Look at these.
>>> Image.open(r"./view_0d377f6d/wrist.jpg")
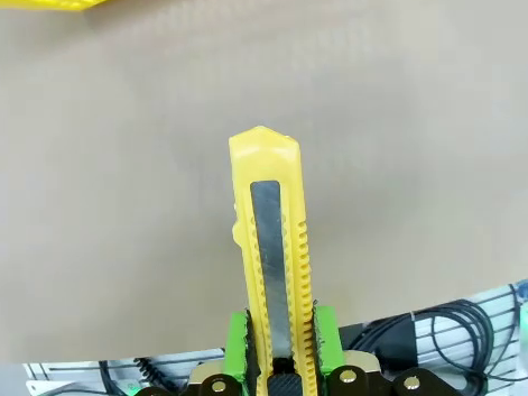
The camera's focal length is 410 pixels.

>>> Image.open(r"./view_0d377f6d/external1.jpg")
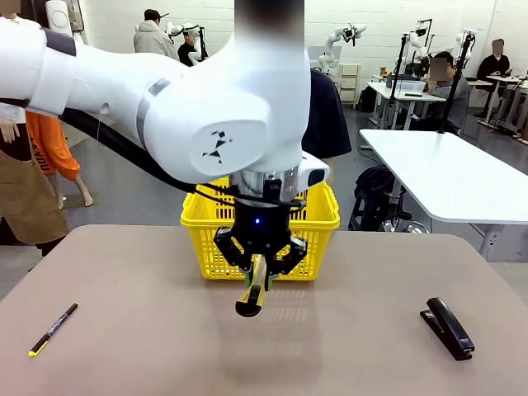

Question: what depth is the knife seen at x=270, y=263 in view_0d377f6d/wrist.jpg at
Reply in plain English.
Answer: Looks like 126 mm.

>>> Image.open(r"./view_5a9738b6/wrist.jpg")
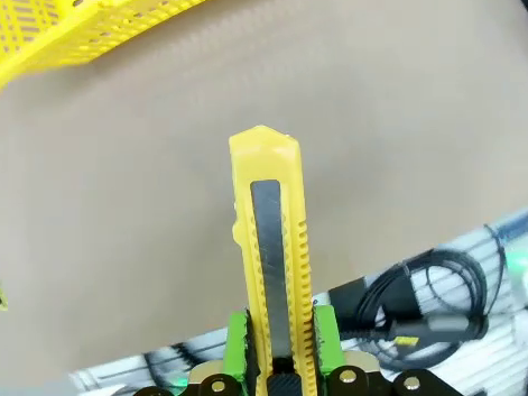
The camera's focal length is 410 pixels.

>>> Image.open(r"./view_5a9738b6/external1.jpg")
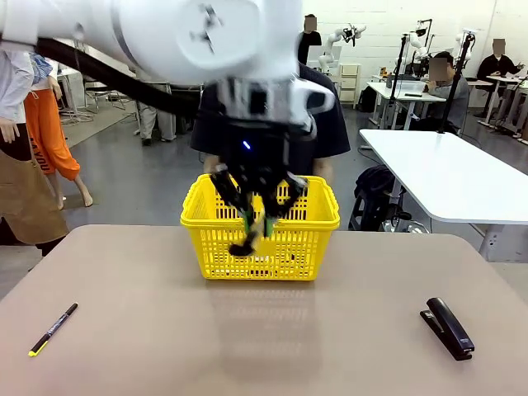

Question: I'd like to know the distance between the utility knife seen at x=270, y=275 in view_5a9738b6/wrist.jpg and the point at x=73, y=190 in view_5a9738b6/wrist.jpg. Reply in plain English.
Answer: 389 mm or so.

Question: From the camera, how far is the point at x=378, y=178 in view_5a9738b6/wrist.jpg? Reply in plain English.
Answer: Maybe 428 mm.

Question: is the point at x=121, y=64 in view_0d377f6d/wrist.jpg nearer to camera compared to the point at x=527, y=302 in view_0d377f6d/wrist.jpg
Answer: Yes

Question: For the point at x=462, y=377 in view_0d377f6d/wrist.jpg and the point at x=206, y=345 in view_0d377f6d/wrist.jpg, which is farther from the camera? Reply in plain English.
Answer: The point at x=462, y=377 in view_0d377f6d/wrist.jpg is further.

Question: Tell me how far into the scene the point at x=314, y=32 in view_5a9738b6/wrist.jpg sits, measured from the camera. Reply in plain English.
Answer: The camera is 396 mm from the point at x=314, y=32 in view_5a9738b6/wrist.jpg.

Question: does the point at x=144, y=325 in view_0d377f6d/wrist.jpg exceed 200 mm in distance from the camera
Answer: Yes

